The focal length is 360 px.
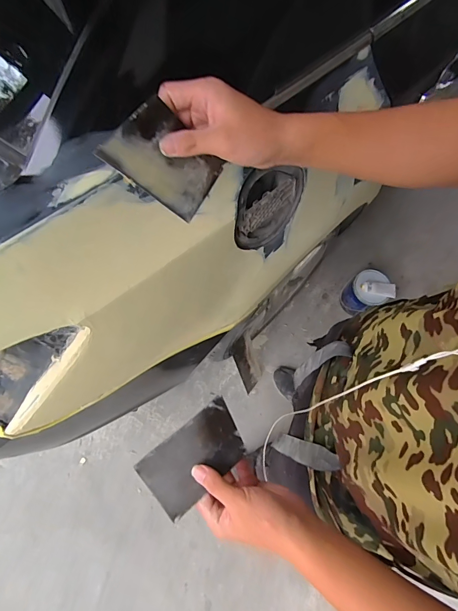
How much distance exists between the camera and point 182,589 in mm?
1149

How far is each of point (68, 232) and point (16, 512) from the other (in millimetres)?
1158

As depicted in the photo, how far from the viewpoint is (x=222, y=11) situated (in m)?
1.305

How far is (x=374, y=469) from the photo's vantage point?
0.338 m

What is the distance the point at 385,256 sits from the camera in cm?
153.6

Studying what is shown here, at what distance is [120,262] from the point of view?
485mm

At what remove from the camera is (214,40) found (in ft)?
4.454

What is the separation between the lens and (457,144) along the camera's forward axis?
36.6 cm

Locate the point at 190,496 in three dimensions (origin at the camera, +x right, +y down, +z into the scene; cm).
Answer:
(-4.2, 21.0, 39.8)

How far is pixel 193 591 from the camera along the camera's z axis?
1.151 m

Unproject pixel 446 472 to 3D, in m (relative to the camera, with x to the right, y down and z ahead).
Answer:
(0.155, 0.118, 0.257)

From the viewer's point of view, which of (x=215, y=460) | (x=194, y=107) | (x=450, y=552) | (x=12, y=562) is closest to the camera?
(x=450, y=552)

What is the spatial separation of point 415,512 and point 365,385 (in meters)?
0.110

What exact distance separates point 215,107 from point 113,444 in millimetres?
1207

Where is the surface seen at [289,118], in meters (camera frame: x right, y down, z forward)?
(0.058, -0.180, 0.348)

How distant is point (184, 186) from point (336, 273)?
3.929 ft

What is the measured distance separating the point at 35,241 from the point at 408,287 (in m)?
1.498

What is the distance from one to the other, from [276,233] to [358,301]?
0.801 m

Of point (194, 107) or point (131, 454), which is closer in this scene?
point (194, 107)

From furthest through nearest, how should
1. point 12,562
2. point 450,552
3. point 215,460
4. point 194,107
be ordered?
point 12,562, point 215,460, point 194,107, point 450,552

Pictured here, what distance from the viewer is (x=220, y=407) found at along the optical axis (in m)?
0.441

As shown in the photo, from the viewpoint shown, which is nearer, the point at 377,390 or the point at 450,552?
the point at 450,552

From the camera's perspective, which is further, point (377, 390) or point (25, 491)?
point (25, 491)
